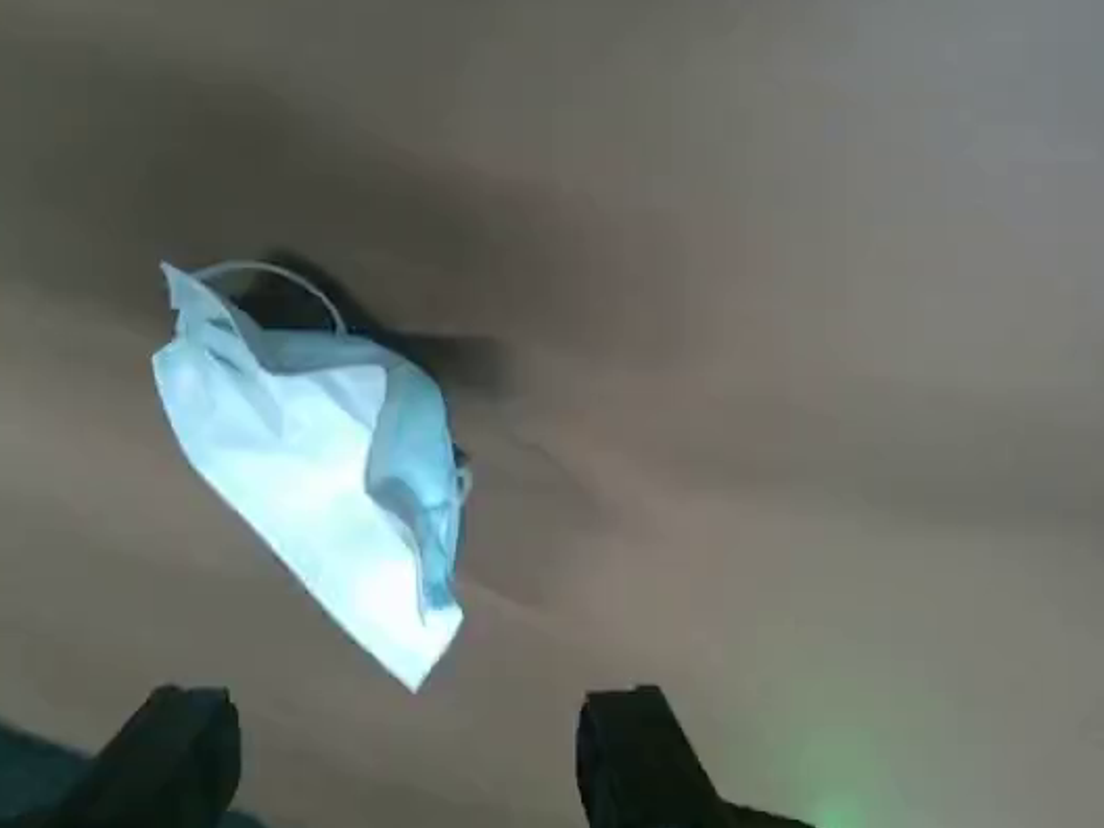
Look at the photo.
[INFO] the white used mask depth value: 27.4 centimetres
